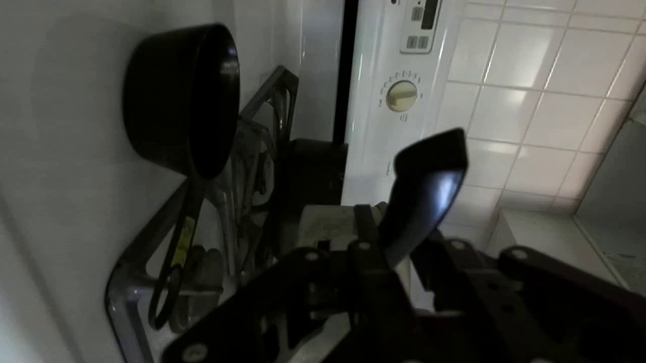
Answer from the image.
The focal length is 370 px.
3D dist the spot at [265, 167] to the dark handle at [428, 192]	365 mm
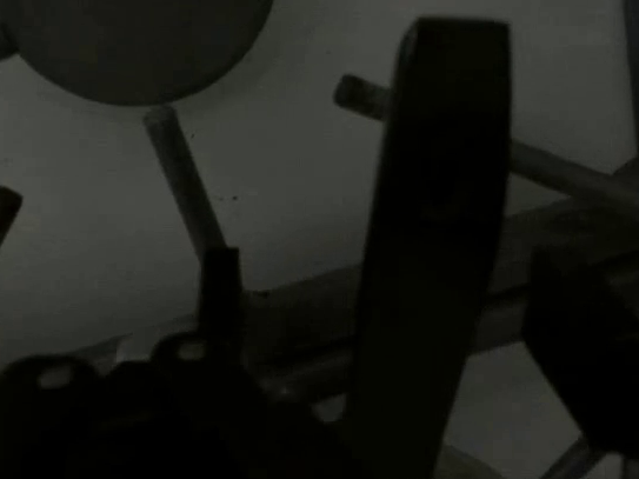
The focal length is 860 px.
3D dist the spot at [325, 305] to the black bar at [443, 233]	96 mm
